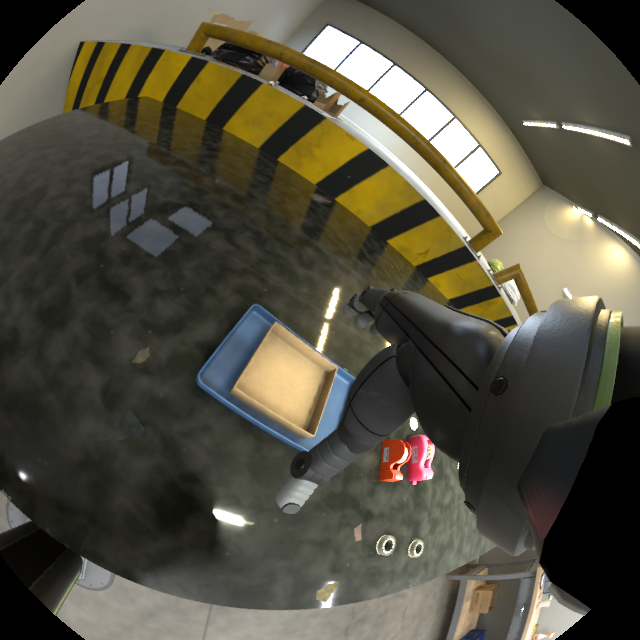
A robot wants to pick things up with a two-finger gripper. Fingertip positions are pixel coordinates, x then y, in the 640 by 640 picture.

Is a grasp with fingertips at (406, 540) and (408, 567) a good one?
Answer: No

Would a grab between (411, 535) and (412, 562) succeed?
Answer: Yes

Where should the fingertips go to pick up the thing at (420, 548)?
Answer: [[411, 561], [417, 537]]

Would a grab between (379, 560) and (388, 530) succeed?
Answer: Yes

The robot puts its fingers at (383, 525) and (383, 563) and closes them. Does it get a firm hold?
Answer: Yes

